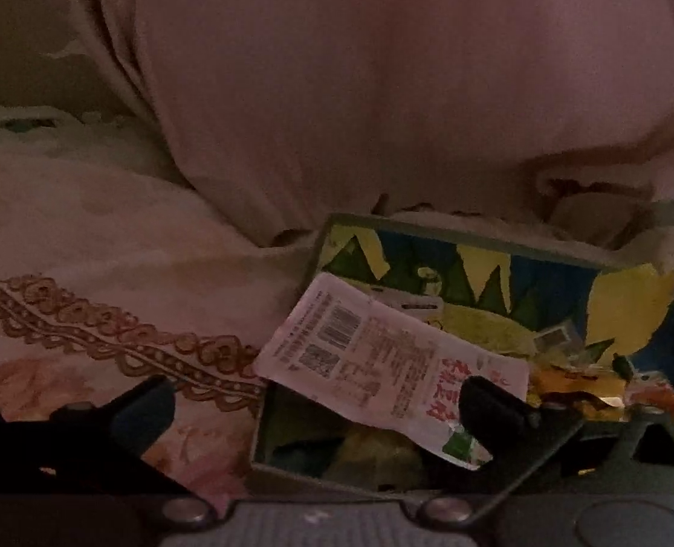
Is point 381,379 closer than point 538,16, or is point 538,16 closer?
point 381,379

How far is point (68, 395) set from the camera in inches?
9.74

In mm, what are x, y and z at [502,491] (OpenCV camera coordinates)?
(28, 36, 65)

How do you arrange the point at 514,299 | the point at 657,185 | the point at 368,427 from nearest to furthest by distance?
the point at 368,427
the point at 514,299
the point at 657,185

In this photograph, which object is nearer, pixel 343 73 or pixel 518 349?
pixel 518 349

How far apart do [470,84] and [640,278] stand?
289 millimetres

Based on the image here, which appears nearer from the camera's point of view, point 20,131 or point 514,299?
point 514,299

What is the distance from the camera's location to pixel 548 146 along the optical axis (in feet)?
1.67

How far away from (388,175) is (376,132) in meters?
0.06

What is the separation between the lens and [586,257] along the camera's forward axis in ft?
1.38

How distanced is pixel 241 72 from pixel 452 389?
0.41 metres

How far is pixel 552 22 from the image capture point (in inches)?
15.51

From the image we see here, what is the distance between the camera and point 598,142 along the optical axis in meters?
0.48

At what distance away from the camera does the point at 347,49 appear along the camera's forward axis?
0.48 m

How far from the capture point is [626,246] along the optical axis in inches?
20.79

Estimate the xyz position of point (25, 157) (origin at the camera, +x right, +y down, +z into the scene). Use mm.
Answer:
(-371, -140, 430)

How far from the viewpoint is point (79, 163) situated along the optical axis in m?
0.44

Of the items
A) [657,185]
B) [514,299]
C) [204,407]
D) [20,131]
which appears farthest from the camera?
[20,131]

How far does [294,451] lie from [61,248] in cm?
27.3

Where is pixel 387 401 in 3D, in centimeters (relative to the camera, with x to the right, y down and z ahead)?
(2.9, 7.2, 24.5)

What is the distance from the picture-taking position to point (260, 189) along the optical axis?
443 mm

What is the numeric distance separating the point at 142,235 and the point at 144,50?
8.71 inches

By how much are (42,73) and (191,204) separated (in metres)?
0.46
